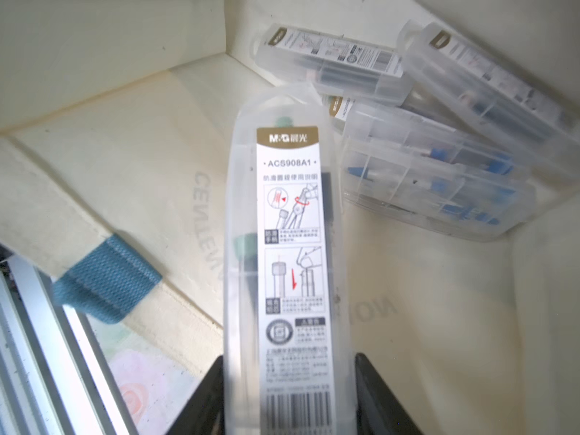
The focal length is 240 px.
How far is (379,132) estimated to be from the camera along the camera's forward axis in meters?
0.20

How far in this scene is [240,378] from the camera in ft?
0.22

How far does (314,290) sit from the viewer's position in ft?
0.24

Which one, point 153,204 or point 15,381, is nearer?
point 153,204

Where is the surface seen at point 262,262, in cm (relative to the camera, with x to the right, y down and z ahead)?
(-0.9, 1.3, 7.6)

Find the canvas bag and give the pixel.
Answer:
[92, 124]

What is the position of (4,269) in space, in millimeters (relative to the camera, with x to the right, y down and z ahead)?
(-280, 47, 231)

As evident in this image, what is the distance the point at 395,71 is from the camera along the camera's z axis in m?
0.19

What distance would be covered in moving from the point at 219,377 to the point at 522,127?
0.22 m

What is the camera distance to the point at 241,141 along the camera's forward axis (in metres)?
0.09

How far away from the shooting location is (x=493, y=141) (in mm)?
179

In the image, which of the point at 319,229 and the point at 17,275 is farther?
the point at 17,275

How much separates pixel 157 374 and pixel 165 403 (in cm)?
2.4

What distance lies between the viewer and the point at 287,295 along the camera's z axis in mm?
72

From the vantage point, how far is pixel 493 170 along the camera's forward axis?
17.8cm

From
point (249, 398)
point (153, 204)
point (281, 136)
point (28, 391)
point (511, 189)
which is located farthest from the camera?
point (28, 391)

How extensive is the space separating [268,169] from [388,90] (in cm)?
15.8

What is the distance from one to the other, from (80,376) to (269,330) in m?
0.25
